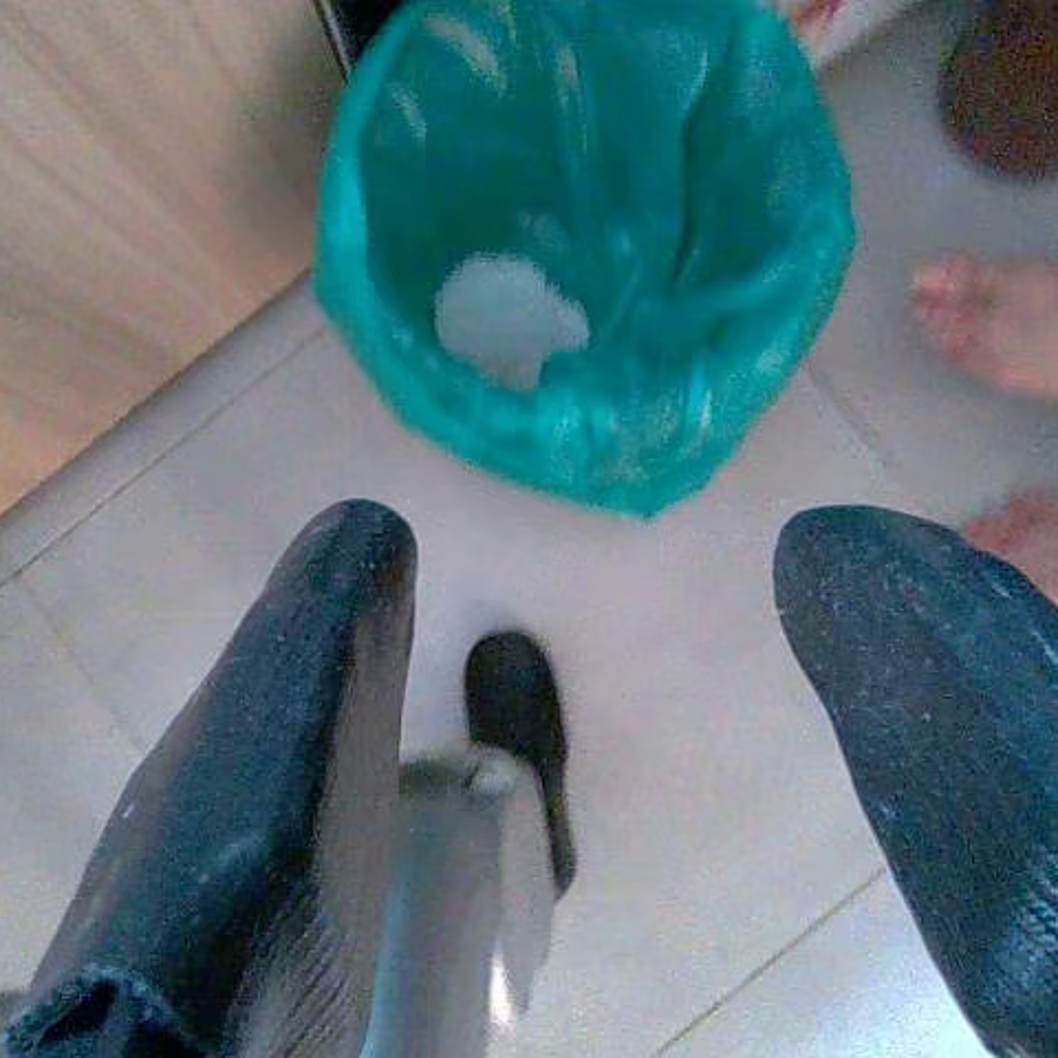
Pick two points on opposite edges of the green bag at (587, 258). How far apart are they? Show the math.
Real size ≈ 28.3 cm
Edges: (316, 258), (851, 258)
Apparent size = 851 - 316 = 535 px
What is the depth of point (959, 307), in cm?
56.2
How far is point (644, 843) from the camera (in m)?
0.642
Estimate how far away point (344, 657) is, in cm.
6.8
